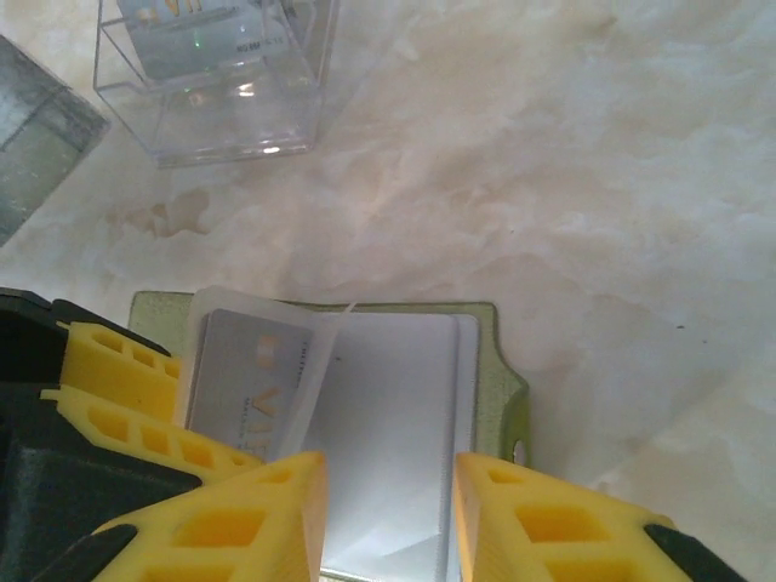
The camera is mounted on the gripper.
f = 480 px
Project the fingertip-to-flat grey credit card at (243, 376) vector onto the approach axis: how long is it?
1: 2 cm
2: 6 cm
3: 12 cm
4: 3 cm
2
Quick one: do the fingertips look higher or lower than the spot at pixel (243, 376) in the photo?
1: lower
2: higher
1
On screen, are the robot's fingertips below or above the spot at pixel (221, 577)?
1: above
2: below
1
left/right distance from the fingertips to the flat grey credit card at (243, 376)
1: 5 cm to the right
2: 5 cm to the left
2
